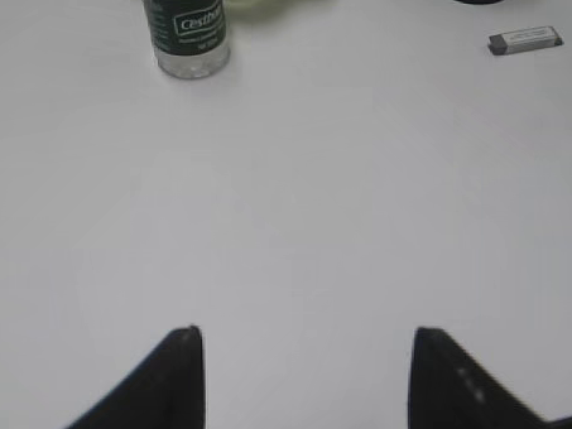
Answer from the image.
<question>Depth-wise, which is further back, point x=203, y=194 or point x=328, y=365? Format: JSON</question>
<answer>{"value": "point x=203, y=194"}</answer>
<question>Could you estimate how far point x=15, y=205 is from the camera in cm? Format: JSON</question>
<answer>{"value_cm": 41.9}</answer>
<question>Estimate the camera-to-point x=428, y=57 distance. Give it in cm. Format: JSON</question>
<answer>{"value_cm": 50.7}</answer>
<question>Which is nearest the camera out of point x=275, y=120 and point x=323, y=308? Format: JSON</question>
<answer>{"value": "point x=323, y=308"}</answer>
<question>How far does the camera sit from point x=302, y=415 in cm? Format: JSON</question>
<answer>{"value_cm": 33.9}</answer>
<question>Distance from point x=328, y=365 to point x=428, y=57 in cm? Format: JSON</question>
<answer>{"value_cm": 27.9}</answer>
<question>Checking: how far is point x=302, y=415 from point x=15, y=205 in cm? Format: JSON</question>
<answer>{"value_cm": 23.6}</answer>
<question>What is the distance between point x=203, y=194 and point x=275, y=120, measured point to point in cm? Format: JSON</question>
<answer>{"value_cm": 8.5}</answer>
